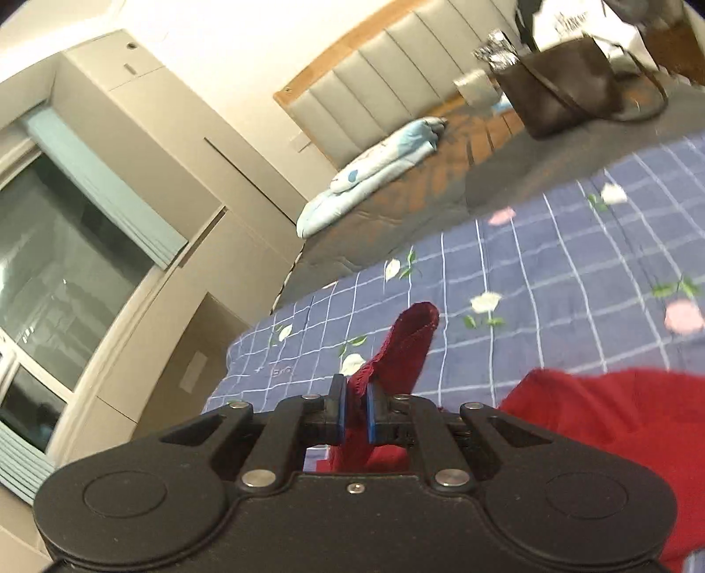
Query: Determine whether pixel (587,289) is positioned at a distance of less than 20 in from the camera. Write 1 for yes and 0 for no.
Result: 1
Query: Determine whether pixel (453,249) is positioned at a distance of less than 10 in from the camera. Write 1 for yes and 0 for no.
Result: 0
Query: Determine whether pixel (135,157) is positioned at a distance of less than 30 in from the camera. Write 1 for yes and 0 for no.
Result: 0
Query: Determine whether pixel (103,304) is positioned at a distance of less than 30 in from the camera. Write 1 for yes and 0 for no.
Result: 0
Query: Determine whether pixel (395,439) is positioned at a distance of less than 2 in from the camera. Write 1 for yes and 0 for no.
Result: 0
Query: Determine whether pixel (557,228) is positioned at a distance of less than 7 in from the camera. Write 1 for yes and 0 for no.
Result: 0
